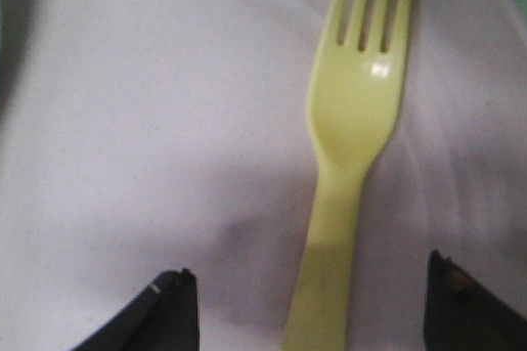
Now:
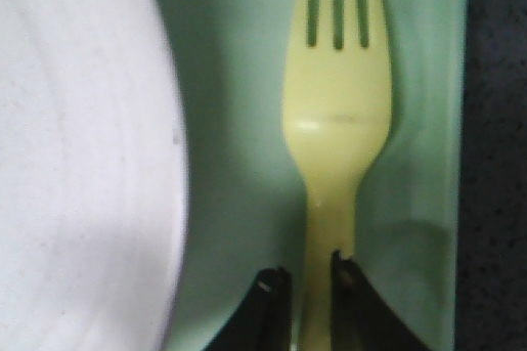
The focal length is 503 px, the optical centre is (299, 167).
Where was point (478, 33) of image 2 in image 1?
out of view
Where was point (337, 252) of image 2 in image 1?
moved
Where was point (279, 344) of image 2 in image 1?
on the gripper
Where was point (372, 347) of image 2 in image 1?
on the gripper
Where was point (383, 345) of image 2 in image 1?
on the gripper
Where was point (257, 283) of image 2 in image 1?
on the gripper
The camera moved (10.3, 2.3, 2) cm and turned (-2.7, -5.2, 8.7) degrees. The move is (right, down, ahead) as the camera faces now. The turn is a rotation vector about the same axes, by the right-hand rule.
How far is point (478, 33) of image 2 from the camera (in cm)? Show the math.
In image 1: out of view, so can't triangulate
Estimated depth ≈ 12.1 cm
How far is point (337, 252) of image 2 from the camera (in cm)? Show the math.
In image 1: it moved, so can't triangulate
Estimated depth ≈ 11.9 cm
